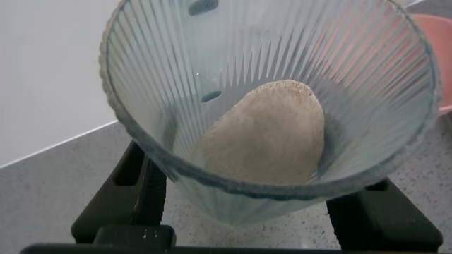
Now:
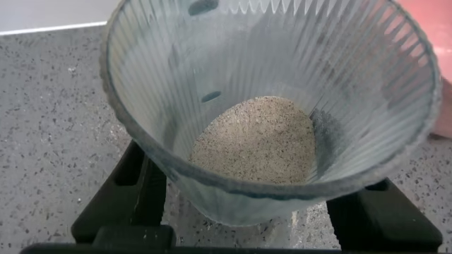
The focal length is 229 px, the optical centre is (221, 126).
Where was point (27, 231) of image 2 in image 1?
[176, 205]
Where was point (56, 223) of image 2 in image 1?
[186, 200]
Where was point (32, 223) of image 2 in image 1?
[176, 201]
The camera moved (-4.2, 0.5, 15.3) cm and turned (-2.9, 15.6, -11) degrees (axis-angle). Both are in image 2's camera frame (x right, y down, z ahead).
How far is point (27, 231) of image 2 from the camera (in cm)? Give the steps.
Same point in image 1: (176, 205)
Lens distortion: small
With the camera's turn undone = (176, 205) rotated by (2.9, -15.6, 11) degrees = (92, 183)
Shift in x = 92 - 27 = 65 px
Pixels from centre = 92 - 221 = -129 px
Depth = (focal length * move right - pixels from centre * move ahead) / shift = (229 * (-4.2) - (-129) * 15.3) / 65 = (-961.8 - (-1973.7)) / 65 = 1011.9 / 65 = 15.6 cm
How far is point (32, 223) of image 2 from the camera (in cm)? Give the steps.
Same point in image 1: (176, 201)
Lens distortion: small
With the camera's turn undone = (176, 201) rotated by (2.9, -15.6, 11) degrees = (93, 178)
Shift in x = 93 - 32 = 61 px
Pixels from centre = 93 - 221 = -128 px
Depth = (focal length * move right - pixels from centre * move ahead) / shift = (229 * (-4.2) - (-128) * 15.3) / 61 = (-961.8 - (-1958.4)) / 61 = 996.6 / 61 = 16.3 cm
